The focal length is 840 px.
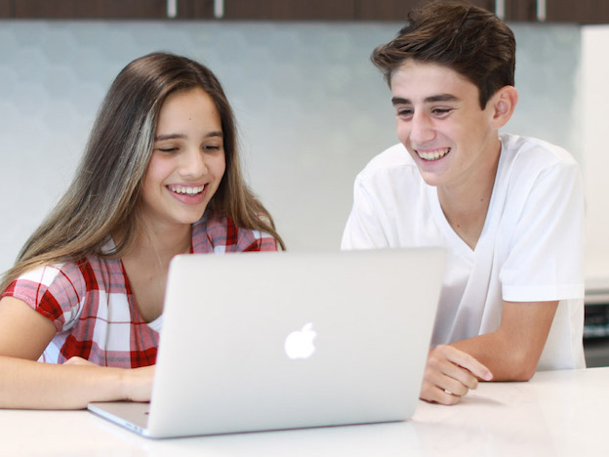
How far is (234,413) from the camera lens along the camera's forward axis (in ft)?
3.86

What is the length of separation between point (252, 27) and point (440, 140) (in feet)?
5.08

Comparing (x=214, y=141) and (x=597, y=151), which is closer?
(x=214, y=141)

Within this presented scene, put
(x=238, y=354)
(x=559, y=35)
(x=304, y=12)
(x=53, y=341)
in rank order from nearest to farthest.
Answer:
(x=238, y=354) → (x=53, y=341) → (x=304, y=12) → (x=559, y=35)

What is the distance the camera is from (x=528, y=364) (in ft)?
5.21

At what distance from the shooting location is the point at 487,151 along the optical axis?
72.0 inches

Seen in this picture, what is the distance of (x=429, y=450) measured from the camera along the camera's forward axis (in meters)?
1.14

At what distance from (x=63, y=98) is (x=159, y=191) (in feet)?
4.52

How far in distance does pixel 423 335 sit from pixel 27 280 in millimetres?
757

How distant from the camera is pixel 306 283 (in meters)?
1.12

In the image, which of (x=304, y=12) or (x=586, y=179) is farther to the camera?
(x=586, y=179)

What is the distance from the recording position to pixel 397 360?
1231 mm

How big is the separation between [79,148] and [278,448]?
206cm

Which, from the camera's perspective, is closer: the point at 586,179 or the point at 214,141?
the point at 214,141

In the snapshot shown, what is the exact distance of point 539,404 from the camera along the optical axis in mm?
1396

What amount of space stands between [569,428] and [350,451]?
345 millimetres

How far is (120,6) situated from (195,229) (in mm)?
1090

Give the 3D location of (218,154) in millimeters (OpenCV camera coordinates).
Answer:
(-185, -158, 1807)

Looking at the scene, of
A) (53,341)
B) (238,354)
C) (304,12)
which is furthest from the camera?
(304,12)

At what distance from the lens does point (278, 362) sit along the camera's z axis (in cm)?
115

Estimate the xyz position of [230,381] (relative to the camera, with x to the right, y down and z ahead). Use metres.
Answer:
(-0.10, 0.21, 1.14)

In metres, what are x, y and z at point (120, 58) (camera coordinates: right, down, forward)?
(-0.65, -0.60, 2.96)

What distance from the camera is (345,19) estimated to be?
113 inches
